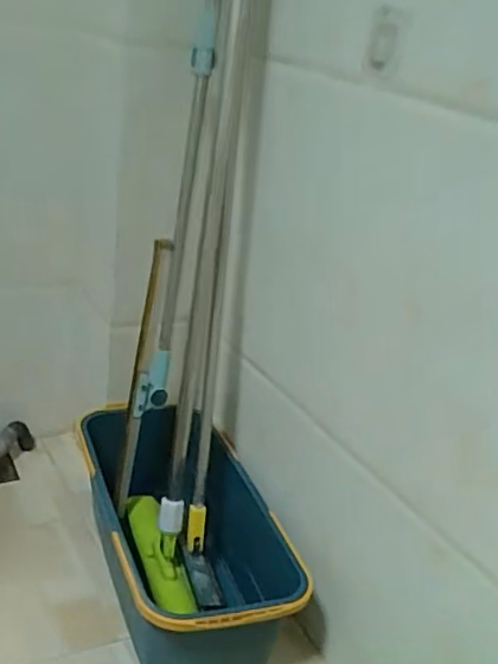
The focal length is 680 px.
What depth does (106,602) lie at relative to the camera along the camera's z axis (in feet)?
3.247

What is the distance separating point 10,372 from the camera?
140.1 cm

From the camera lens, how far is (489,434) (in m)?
0.686

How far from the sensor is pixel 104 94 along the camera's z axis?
113.6 centimetres

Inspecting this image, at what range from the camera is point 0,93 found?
113.8 centimetres

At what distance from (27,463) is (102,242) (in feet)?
1.516

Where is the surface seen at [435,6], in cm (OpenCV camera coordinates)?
(21.7, -37.9, 99.4)

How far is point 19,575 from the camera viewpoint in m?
1.025

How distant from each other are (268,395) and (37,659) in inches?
21.15

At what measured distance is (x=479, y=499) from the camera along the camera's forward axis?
702 millimetres

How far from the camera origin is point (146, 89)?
3.602ft

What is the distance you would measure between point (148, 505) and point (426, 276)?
2.314ft

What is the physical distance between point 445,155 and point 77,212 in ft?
2.402

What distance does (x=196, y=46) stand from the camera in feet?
3.246

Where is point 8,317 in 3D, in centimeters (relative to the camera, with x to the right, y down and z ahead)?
(-47.2, -2.4, 131.2)

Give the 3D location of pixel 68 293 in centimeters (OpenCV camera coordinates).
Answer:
(-34.7, -6.5, 129.5)
